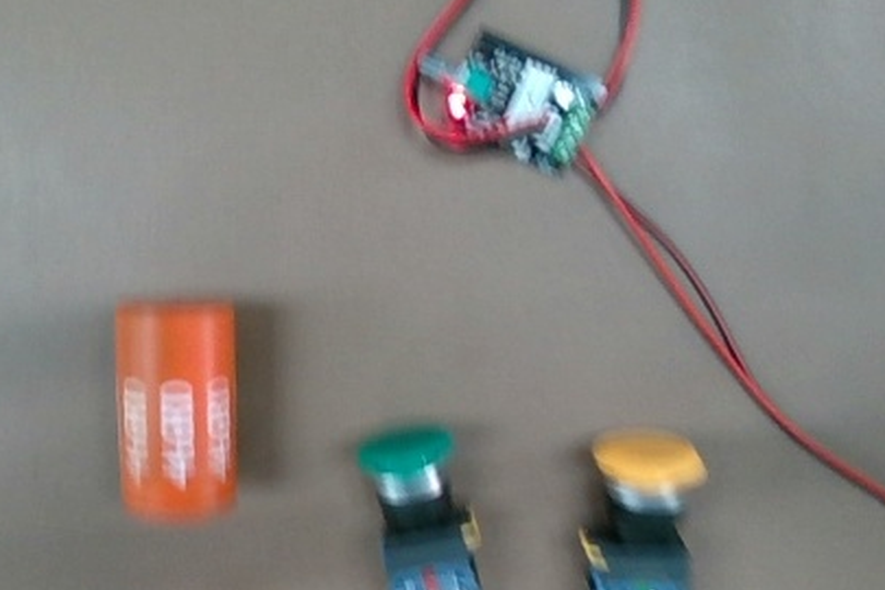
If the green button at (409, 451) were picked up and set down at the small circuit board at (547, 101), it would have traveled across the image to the right.
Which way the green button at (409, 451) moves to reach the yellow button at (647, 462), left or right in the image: right.
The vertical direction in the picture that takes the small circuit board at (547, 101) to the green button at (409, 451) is down.
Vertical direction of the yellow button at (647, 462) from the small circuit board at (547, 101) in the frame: down
